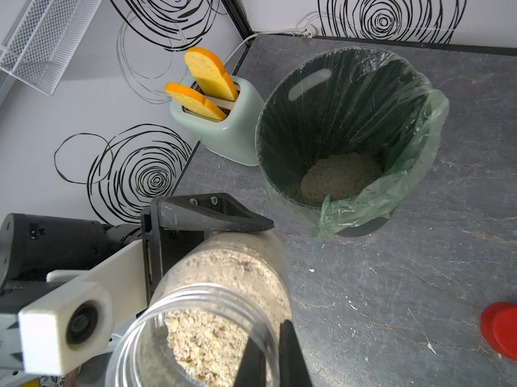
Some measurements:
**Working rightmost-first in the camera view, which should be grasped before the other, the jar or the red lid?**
the red lid

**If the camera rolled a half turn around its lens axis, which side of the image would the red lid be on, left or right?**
left

